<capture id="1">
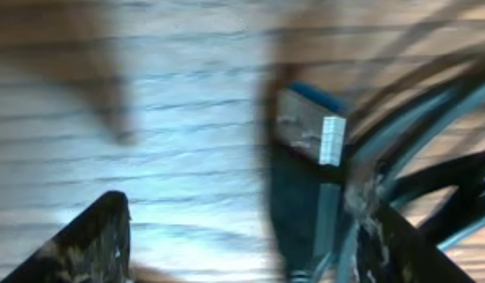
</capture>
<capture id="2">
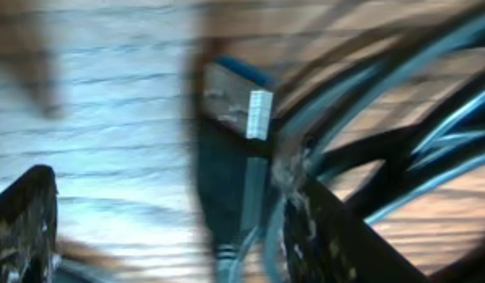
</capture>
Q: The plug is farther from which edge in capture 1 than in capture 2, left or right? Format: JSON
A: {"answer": "left"}
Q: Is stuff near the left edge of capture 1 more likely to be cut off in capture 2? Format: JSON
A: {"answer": "yes"}
